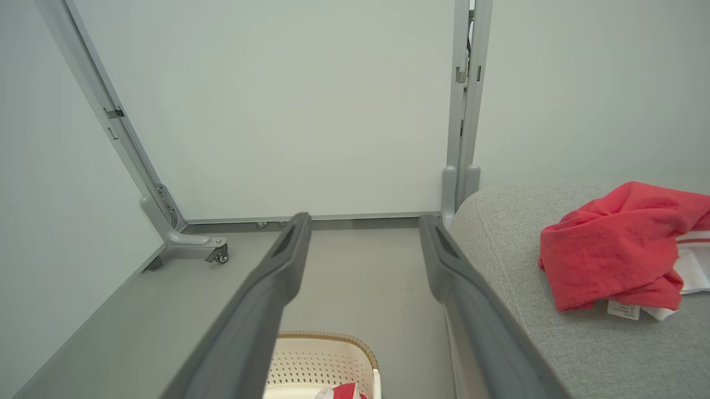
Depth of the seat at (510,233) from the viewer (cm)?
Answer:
That's 37.0 cm.
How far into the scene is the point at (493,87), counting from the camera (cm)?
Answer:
66.6 cm, roughly.
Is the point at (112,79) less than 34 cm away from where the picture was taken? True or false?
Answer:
False.
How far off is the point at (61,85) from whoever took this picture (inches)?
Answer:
About 23.9 in.
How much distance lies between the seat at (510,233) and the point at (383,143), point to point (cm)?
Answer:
roughly 47.2 cm
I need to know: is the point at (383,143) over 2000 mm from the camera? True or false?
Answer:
False.
